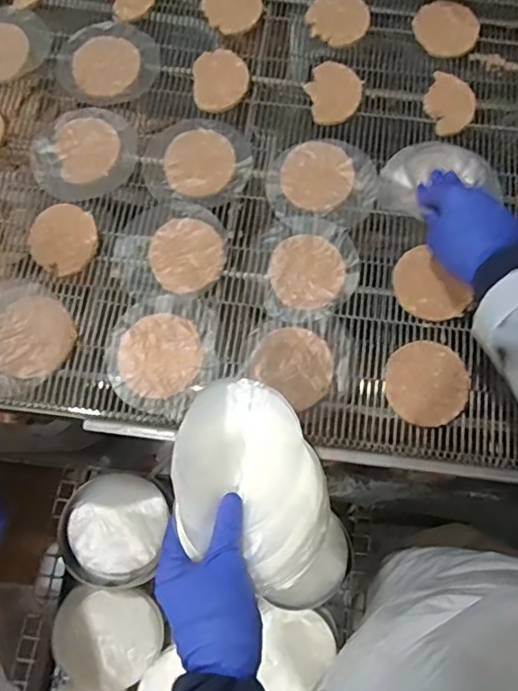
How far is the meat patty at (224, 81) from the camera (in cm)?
66.6
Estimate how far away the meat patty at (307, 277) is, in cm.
59.7
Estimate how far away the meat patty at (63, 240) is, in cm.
60.6
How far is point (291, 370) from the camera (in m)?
0.559
